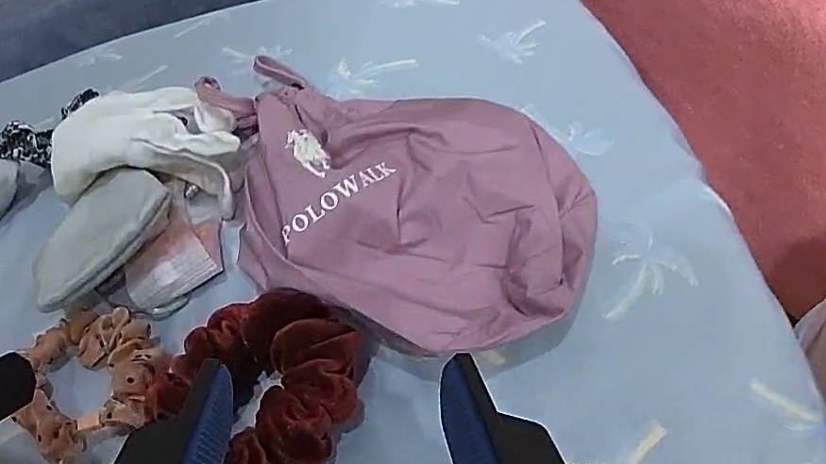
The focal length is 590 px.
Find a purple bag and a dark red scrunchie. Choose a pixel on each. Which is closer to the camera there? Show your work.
Purple bag: pixel (418, 215), depth ≈ 21.2 cm
Dark red scrunchie: pixel (281, 394), depth ≈ 18.4 cm
Comparison: 18.4 < 21.2
Closer to the camera: dark red scrunchie
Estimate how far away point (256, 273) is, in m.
0.218
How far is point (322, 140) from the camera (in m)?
0.231
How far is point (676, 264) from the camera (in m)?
0.210
